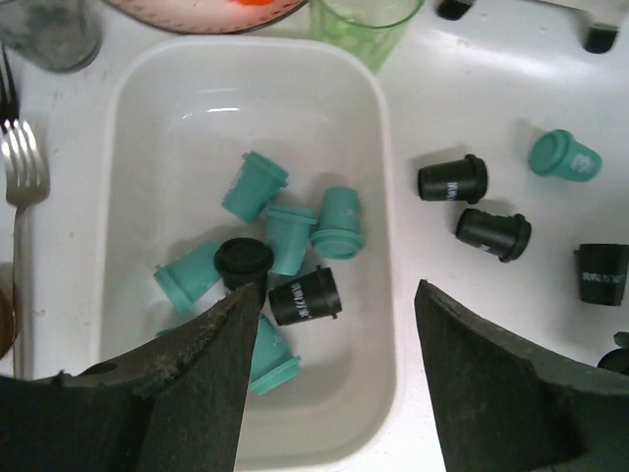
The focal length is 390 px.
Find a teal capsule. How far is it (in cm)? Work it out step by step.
Location: (565, 156)
Edge pixels: (562, 177), (570, 132)
Apparent size = sqrt((570 - 562)^2 + (177 - 132)^2) = 46 px
True size ≈ 3.2 cm
Distance = focal length * true size / apparent size = 390 * 3.2 / 46 = 27.1 cm
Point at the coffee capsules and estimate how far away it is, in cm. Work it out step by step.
Location: (254, 186)
Edge pixels: (236, 215), (270, 160)
Apparent size = sqrt((270 - 236)^2 + (215 - 160)^2) = 65 px
True size ≈ 4.2 cm
Distance = focal length * true size / apparent size = 390 * 4.2 / 65 = 25.2 cm
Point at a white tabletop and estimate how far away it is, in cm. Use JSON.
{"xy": [491, 88], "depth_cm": 31.2}
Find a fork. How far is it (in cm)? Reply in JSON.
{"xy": [20, 188], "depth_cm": 25.9}
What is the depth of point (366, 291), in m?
0.27
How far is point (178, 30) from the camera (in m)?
0.25
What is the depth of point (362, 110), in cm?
25.3
